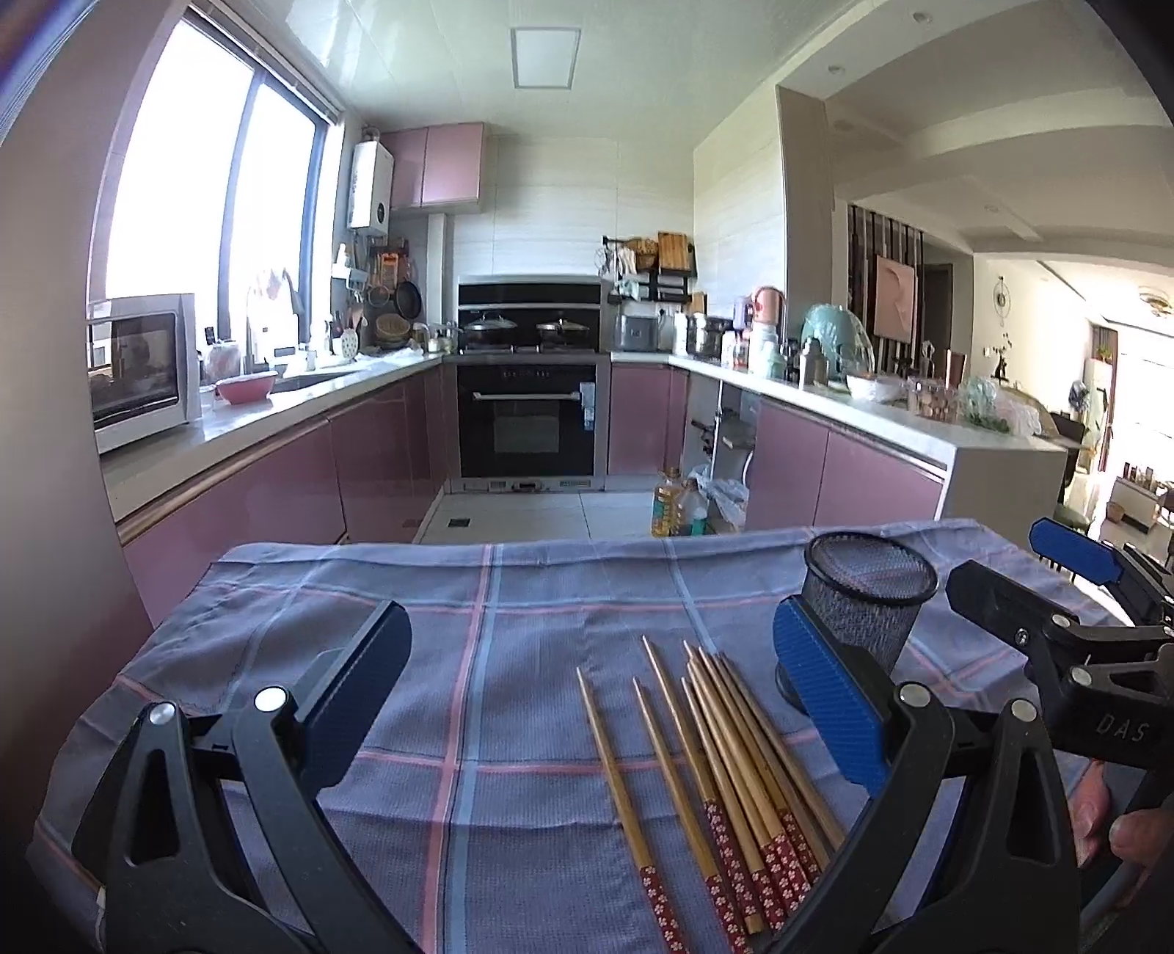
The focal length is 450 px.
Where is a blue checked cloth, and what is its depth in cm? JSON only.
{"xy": [470, 661], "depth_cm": 26.7}
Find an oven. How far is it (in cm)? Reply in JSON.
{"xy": [529, 426], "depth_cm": 241.5}
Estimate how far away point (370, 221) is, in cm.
193.4
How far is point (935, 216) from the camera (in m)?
2.597
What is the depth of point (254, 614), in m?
0.264
